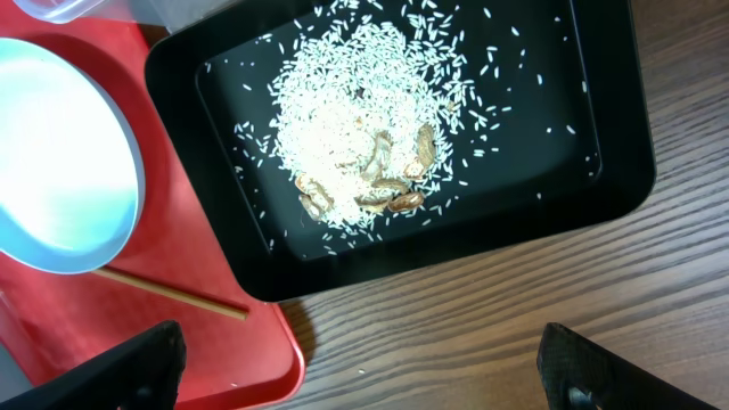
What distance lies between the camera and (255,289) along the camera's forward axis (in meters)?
0.269

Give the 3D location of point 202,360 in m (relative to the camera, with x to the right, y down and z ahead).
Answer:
(-0.149, 0.147, 0.345)

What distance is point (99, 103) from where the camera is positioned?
0.279m

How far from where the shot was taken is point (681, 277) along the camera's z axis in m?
0.253

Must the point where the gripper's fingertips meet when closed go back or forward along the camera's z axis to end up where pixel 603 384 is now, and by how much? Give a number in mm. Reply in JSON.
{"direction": "back", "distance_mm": 25}

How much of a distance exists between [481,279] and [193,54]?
259 millimetres

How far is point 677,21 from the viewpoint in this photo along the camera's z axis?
21.0cm

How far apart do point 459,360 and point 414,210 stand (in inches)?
5.33

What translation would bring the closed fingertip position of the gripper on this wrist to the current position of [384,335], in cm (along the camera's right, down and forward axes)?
(2.0, 7.4, 21.2)

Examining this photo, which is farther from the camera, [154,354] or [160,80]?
[160,80]

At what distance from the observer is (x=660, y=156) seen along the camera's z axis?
9.17 inches

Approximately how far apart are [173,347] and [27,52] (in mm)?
307

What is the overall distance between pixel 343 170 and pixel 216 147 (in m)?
0.096

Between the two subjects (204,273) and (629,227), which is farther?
(204,273)

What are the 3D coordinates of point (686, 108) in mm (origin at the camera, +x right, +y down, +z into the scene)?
(198, -58, 223)

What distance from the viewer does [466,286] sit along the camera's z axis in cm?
28.2

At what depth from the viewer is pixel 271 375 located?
0.336 metres

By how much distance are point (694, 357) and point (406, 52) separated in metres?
0.301

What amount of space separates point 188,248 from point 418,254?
0.633 feet

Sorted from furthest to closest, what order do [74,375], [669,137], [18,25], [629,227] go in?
1. [18,25]
2. [629,227]
3. [669,137]
4. [74,375]

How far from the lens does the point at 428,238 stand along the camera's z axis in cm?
26.7

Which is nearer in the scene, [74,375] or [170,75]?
[74,375]

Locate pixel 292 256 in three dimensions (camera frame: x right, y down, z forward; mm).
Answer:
(-55, 42, 296)

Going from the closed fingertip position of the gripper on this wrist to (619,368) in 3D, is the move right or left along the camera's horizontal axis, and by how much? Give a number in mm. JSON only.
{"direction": "right", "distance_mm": 48}

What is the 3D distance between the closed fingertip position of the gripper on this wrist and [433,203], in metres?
0.180

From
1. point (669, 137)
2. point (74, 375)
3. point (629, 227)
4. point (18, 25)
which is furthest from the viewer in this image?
point (18, 25)

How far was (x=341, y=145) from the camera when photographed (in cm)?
25.8
